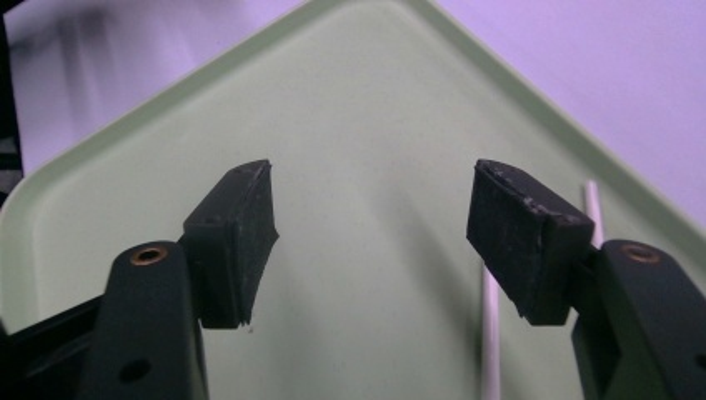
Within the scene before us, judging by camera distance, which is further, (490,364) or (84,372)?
(490,364)

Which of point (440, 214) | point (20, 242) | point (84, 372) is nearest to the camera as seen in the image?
point (84, 372)

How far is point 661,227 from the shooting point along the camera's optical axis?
5.09 inches

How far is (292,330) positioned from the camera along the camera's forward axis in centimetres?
14.9

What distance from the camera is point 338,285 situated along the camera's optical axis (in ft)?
0.497

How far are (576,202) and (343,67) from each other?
5.21 inches

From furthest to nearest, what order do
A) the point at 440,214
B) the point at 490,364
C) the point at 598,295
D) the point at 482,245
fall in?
the point at 440,214, the point at 490,364, the point at 482,245, the point at 598,295

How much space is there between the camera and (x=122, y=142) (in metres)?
0.216

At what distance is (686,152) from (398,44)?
137 mm

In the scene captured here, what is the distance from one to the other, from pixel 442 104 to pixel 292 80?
0.086m

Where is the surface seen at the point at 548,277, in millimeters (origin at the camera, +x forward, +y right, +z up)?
(78, 42, -17)

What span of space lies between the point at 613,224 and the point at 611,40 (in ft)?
0.316

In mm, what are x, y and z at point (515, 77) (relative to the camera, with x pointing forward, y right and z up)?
(162, 73, 55)

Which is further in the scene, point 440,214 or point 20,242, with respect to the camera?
point 20,242

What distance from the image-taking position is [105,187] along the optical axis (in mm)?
207

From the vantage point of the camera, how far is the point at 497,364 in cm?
12.7

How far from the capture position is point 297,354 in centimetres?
14.5

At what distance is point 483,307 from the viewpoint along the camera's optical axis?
135 mm

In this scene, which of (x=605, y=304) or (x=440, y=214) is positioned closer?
(x=605, y=304)

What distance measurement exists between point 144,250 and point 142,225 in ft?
0.443

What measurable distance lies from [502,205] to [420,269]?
0.205 feet

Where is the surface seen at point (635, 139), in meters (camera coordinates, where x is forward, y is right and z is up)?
(0.151, 0.119, 0.025)

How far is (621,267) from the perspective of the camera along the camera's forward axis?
67 mm
